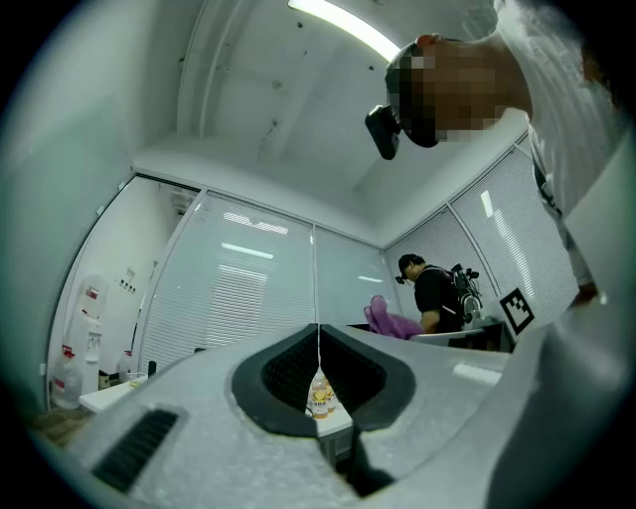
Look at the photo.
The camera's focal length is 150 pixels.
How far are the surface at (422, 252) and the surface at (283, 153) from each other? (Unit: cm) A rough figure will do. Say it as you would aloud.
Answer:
two hundred sixty-eight centimetres
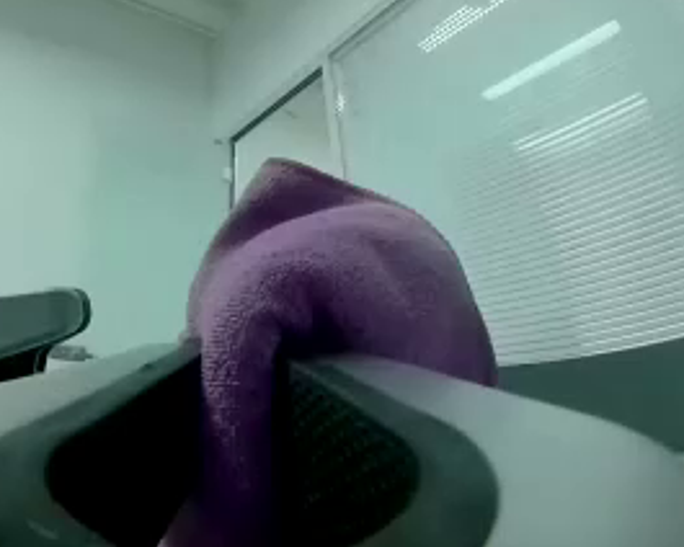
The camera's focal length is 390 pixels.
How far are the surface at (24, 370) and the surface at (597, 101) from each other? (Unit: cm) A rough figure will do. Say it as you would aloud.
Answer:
one hundred twenty-four centimetres
